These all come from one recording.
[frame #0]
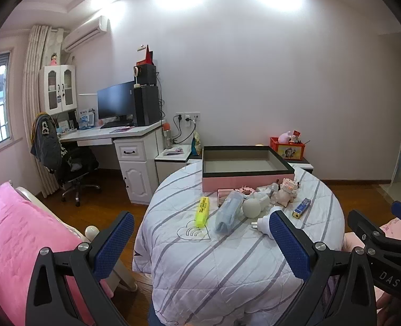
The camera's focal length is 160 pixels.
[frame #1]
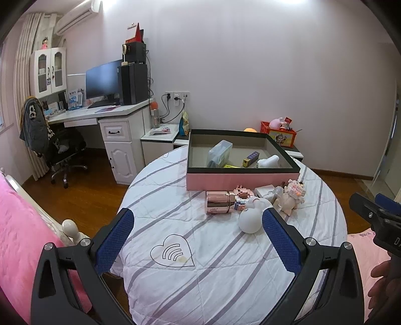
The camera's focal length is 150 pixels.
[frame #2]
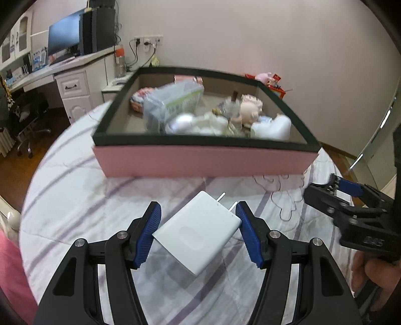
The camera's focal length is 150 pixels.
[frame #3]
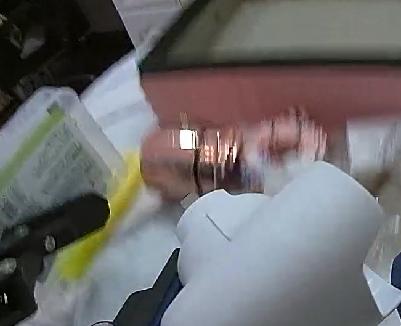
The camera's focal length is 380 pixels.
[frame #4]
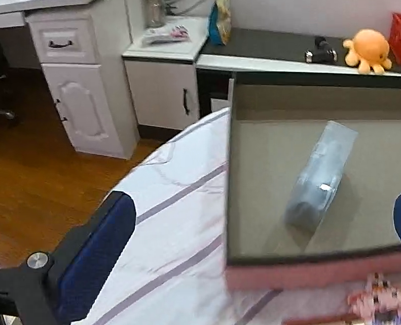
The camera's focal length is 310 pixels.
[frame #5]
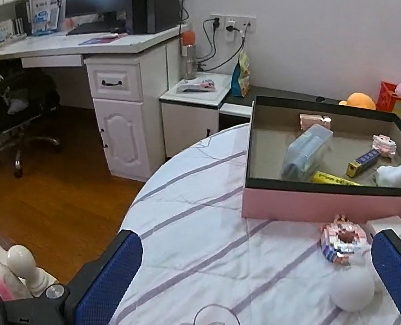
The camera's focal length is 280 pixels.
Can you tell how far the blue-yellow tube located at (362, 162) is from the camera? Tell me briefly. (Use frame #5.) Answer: Roughly 0.36 metres.
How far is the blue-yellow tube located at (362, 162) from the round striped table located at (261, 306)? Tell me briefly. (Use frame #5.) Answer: About 0.27 metres.
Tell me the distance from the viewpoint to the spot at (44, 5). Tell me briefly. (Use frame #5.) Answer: 1.65 metres or so.
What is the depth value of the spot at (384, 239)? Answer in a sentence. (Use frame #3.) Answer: It's about 0.18 metres away.
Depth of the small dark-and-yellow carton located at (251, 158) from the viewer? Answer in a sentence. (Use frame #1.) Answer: That's 0.42 metres.
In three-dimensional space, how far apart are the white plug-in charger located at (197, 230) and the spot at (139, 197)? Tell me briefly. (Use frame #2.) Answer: About 0.08 metres, straight-line.
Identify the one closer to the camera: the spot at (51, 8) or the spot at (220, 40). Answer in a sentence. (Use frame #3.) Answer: The spot at (220, 40) is closer to the camera.
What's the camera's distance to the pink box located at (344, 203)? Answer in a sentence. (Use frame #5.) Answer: The camera is 0.29 metres from the pink box located at (344, 203).
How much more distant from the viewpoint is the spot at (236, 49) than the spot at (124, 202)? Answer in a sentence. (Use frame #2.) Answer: The spot at (236, 49) sits 0.83 metres further back.
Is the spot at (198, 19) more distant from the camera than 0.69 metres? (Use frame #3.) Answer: no
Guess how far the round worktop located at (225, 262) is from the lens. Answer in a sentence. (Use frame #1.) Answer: I'd estimate 0.20 metres.
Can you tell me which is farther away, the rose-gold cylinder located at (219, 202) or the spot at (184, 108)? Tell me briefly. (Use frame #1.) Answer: the spot at (184, 108)
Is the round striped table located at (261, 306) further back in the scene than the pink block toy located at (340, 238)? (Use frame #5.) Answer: no
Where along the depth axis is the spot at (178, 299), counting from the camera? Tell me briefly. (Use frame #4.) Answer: Approximately 0.23 metres.
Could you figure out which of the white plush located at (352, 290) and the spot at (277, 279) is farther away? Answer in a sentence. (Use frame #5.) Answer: The spot at (277, 279) is further away.
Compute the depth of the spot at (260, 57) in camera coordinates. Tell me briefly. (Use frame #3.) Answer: 0.23 metres or so.
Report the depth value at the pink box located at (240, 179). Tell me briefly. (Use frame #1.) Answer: Estimated at 0.33 metres.
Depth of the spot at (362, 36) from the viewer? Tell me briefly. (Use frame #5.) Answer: Depth: 1.14 metres.
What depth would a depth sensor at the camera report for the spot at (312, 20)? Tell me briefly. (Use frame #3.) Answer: 0.34 metres or so.
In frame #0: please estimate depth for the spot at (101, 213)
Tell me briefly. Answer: Somewhere near 1.35 metres.
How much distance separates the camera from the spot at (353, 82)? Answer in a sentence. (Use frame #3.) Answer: The camera is 0.21 metres from the spot at (353, 82).
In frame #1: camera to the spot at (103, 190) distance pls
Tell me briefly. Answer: 1.31 metres or so.
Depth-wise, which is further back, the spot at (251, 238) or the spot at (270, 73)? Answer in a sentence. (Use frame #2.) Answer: The spot at (270, 73) is deeper.
